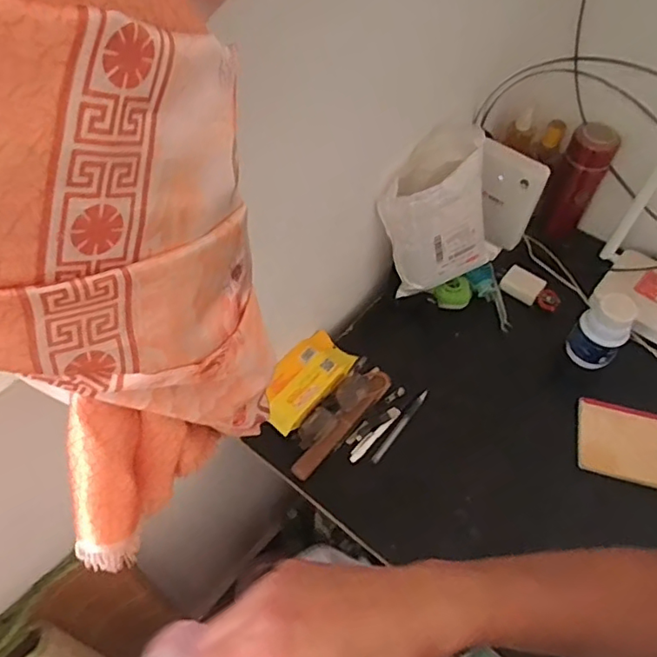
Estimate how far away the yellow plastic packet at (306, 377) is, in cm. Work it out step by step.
Edge pixels: (338, 347), (267, 422)
Real size across the view ≈ 14.1 cm
Size in the image = √((338 − 267)² + (422 − 347)²) = 103 px
Focal length ≈ 560 px
Distance from the camera = focal length × real size / size in the image = 560 × 14.1 / 103 = 76.7 cm
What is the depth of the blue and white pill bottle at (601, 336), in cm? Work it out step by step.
Edge pixels: (625, 294), (580, 367)
Real size across the view ≈ 12.1 cm
Size in the image = √((625 − 580)² + (367 − 294)²) = 86 px
Distance from the camera = focal length × real size / size in the image = 560 × 12.1 / 86 = 78.8 cm
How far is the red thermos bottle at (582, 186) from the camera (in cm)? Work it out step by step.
Edge pixels: (603, 123), (548, 238)
Real size across the view ≈ 20.7 cm
Size in the image = √((603 − 548)² + (238 − 123)²) = 127 px
Distance from the camera = focal length × real size / size in the image = 560 × 20.7 / 127 = 91.3 cm
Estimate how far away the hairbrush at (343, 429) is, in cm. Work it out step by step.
Edge pixels: (384, 372), (298, 479)
Real size across the view ≈ 18.3 cm
Size in the image = √((384 − 298)² + (479 − 372)²) = 137 px
Distance from the camera = focal length × real size / size in the image = 560 × 18.3 / 137 = 74.8 cm
